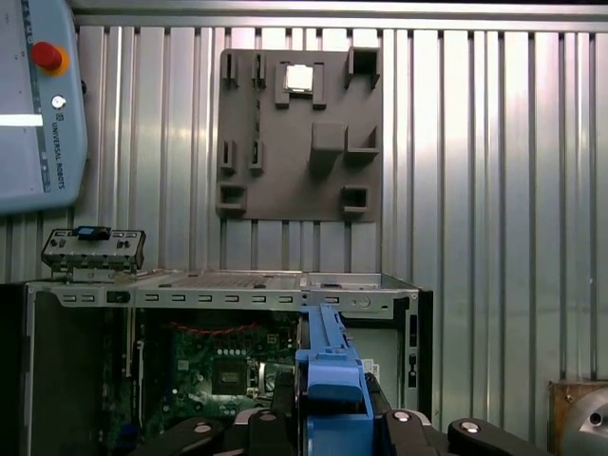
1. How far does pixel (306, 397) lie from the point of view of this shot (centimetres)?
about 12.2 cm
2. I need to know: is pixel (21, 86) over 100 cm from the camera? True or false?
false
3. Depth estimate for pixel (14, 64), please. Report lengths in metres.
about 0.446 m
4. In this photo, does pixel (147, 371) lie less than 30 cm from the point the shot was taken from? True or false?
false
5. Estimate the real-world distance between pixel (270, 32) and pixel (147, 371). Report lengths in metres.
about 0.434 m
